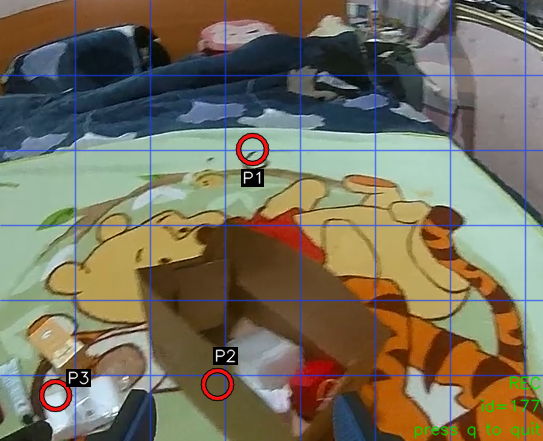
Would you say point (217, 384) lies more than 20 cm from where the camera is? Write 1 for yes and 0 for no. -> 1
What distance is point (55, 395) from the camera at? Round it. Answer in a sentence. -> Point (55, 395) has a depth from the camera of 39 cm.
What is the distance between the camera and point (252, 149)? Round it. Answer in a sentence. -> From the viewpoint of this photo, point (252, 149) is 97 cm away.
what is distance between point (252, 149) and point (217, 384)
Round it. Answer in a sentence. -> From point (252, 149) to point (217, 384) it is 71 cm.
